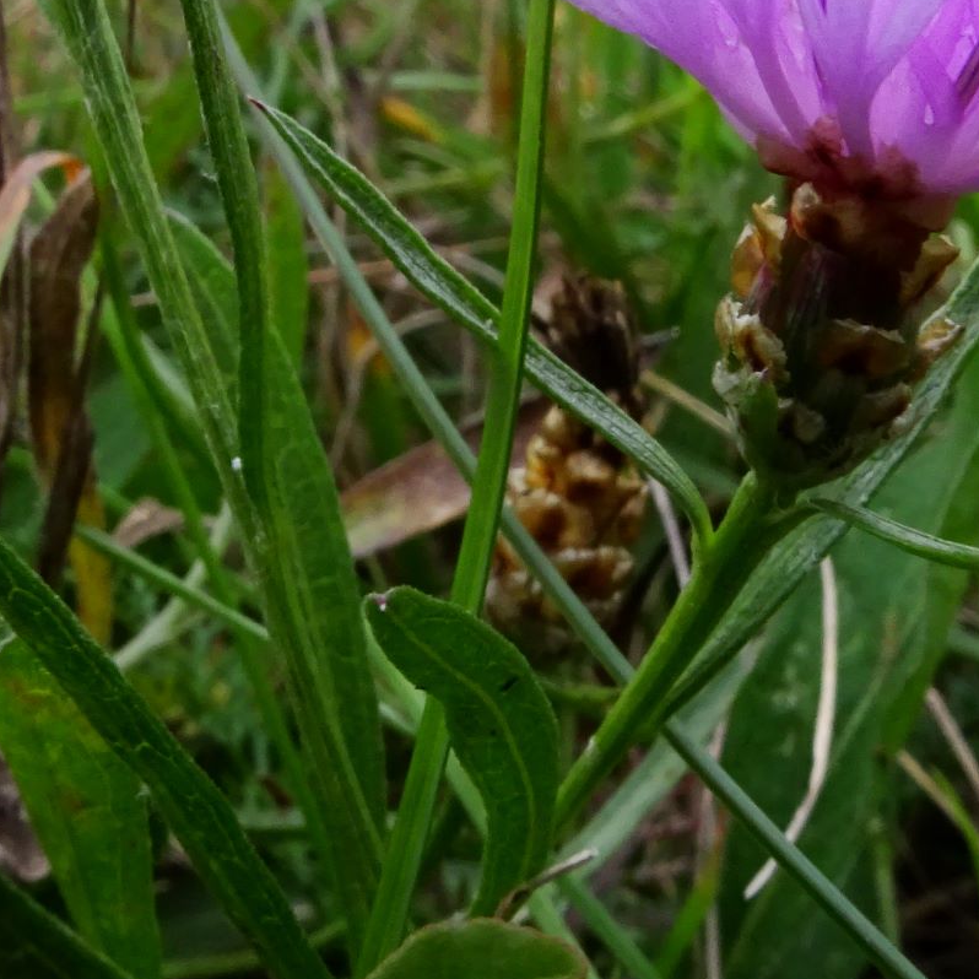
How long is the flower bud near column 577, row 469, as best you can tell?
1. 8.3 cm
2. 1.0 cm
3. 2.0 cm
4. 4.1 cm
3.

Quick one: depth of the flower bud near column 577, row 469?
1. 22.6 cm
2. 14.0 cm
2.

